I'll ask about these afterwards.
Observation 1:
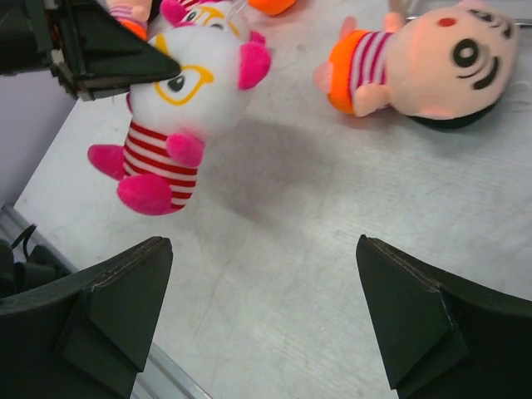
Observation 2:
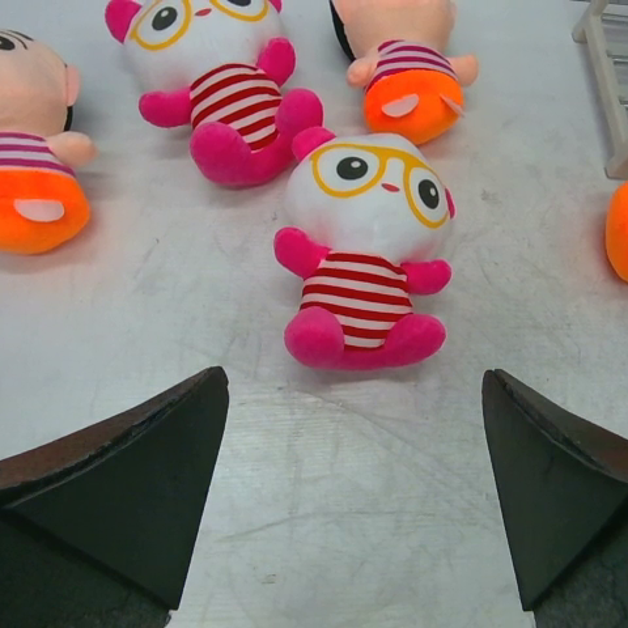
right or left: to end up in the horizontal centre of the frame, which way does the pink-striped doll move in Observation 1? right
